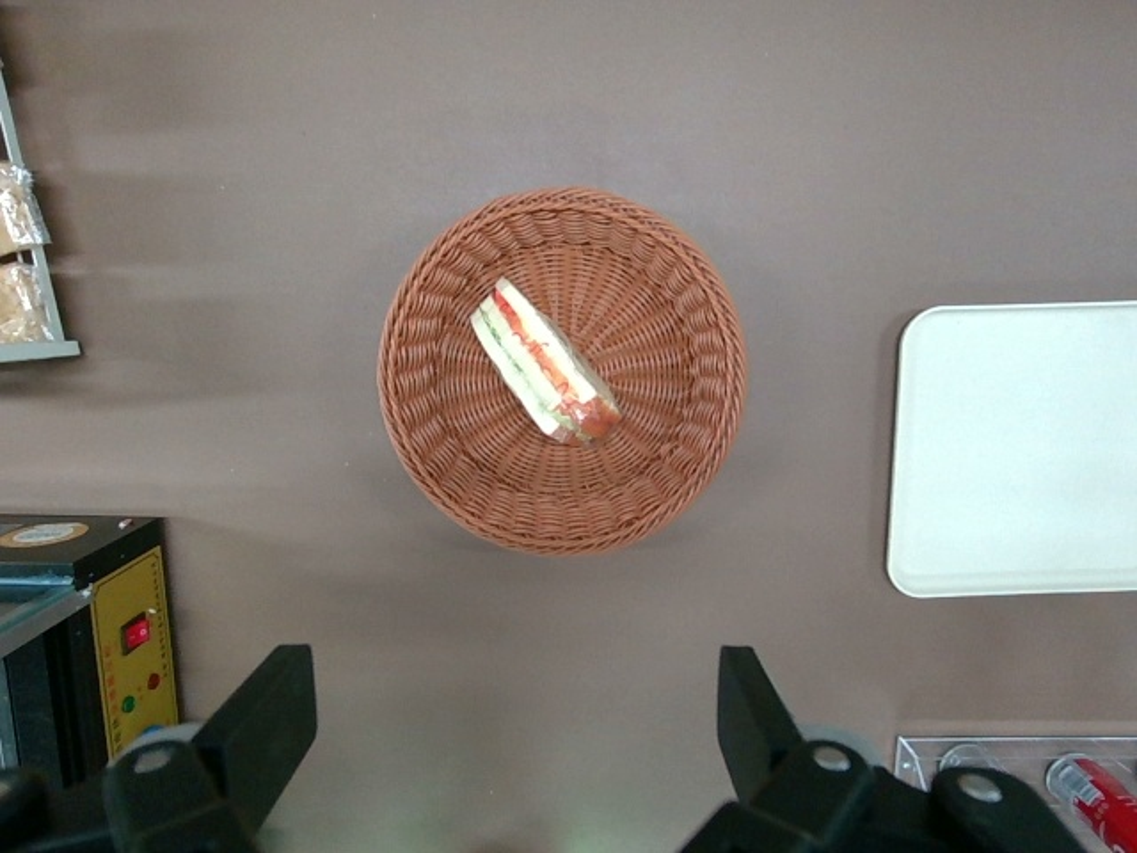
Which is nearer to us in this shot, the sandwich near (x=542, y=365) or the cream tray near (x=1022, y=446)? the sandwich
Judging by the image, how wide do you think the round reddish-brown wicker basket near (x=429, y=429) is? about 11.4 inches
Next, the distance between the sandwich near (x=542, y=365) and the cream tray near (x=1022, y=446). about 17.6 inches
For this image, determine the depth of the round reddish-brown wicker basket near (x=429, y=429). about 22.9 inches
